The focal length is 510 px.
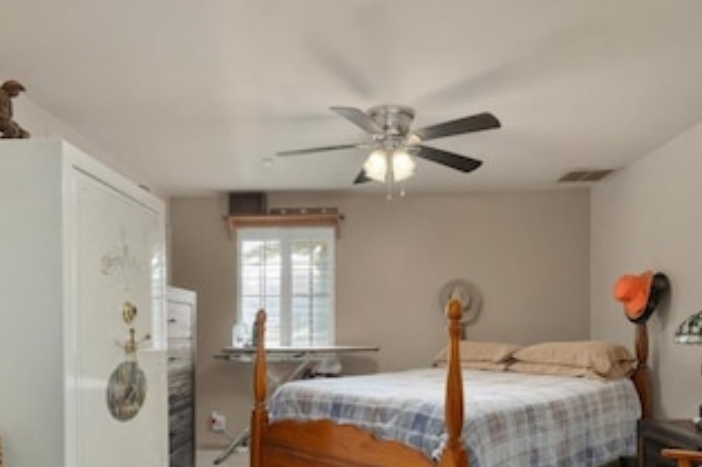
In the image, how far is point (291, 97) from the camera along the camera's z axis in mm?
2963

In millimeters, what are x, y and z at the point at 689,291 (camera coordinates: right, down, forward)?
(2184, 411, 3364)

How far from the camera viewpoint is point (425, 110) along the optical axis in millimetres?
3138

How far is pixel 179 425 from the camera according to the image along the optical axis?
3447 mm

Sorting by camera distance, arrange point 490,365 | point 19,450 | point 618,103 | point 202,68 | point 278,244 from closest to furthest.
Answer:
1. point 19,450
2. point 202,68
3. point 618,103
4. point 490,365
5. point 278,244

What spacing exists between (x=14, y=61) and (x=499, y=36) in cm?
225

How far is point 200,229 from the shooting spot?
199 inches

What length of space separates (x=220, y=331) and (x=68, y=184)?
318 centimetres

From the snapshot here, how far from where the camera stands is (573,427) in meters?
2.79

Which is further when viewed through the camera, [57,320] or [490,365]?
[490,365]

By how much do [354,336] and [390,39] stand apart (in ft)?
9.91

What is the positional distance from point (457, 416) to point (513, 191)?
324 cm

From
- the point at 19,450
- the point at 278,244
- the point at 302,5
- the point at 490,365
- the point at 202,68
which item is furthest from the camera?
the point at 278,244

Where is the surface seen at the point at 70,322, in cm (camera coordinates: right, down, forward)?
(-103, 34, 183)

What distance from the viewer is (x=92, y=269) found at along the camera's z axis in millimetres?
2033

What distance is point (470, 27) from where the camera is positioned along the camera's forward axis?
92.5 inches

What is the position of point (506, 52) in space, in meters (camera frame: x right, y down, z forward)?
(0.70, -0.79, 2.56)

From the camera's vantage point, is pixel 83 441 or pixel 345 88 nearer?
pixel 83 441

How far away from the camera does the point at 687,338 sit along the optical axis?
2.69 m

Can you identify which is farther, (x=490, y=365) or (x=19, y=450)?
(x=490, y=365)

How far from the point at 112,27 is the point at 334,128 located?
1440 millimetres

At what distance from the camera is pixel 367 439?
7.98 feet

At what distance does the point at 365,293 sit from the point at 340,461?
2436 mm
